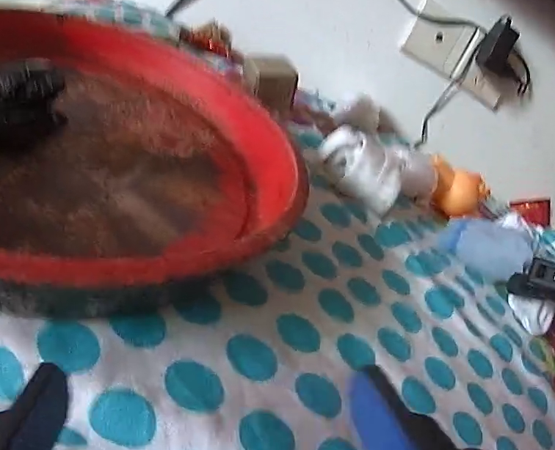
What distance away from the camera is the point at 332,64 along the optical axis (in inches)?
23.16

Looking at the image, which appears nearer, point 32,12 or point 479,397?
point 479,397

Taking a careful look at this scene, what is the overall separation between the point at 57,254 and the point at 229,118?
21.0 centimetres

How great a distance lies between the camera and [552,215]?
2.295 ft

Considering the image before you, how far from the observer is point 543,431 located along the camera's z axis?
0.255m

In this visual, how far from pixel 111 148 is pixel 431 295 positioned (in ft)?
0.801

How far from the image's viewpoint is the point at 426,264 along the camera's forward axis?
353 mm

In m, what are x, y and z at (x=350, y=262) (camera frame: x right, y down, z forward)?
(0.049, 0.024, 0.299)

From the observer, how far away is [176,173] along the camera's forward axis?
28.4 cm

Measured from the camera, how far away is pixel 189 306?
20.0cm

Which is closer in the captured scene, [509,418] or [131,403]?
[131,403]

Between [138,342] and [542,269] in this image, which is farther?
[542,269]

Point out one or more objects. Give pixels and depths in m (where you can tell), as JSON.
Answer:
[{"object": "red tray", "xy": [275, 207]}, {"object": "dotted cloth", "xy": [290, 361], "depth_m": 0.203}]

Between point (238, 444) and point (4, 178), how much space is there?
17.4cm

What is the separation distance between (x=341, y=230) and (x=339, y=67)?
0.345 m

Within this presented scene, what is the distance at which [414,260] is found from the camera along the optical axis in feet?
1.115

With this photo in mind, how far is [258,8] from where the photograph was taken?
1.802 feet

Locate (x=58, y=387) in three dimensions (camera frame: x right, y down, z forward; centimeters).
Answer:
(-5.3, 4.0, 9.6)
